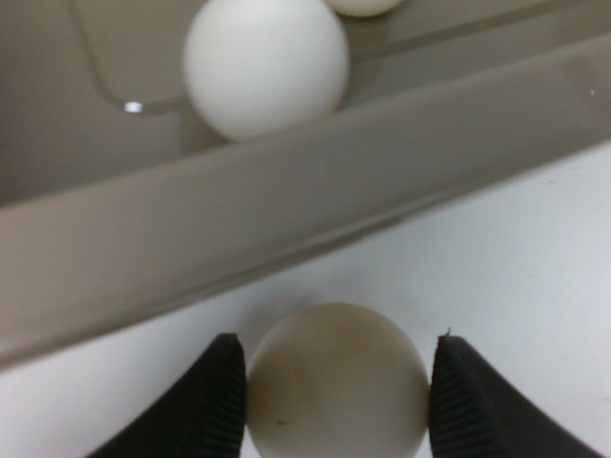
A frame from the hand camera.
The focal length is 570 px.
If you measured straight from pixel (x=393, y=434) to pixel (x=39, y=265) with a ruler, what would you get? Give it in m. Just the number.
0.079
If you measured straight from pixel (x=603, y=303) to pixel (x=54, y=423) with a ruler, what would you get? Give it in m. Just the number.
0.164
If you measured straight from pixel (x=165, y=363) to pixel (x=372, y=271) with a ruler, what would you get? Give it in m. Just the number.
0.064
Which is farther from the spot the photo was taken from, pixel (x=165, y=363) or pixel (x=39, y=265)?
pixel (x=165, y=363)
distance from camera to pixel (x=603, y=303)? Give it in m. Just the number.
0.183
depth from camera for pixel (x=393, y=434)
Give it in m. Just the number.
0.116
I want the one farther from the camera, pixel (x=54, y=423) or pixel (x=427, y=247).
pixel (x=427, y=247)
